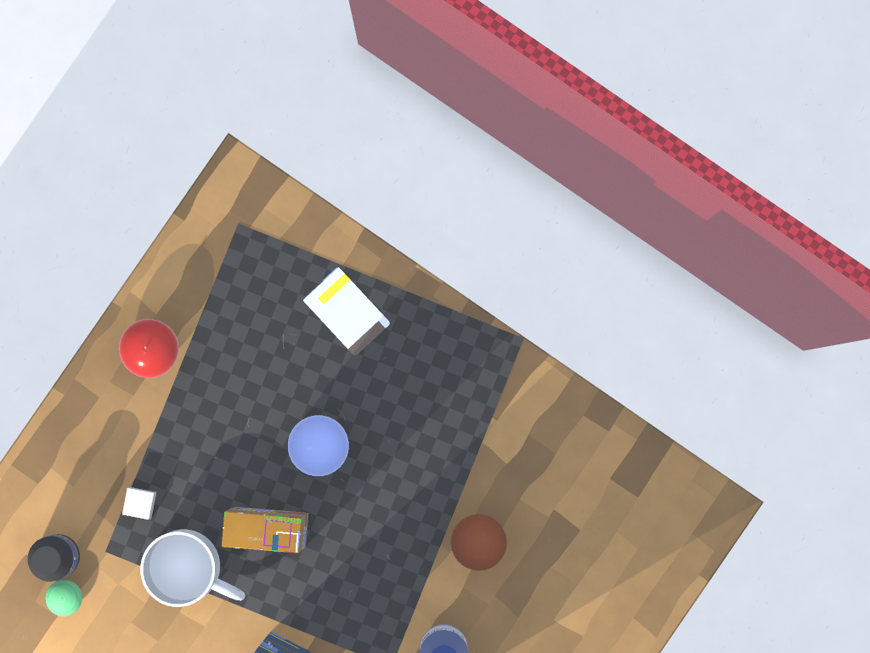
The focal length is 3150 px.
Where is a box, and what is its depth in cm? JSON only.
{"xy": [265, 530], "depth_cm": 329.2}
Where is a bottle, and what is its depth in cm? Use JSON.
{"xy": [53, 557], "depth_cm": 336.5}
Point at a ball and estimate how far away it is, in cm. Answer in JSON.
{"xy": [478, 542], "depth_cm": 340.7}
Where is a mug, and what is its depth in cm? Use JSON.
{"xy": [183, 569], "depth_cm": 346.3}
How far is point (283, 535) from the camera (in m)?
3.29
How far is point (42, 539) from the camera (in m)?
3.40
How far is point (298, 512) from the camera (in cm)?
345.6
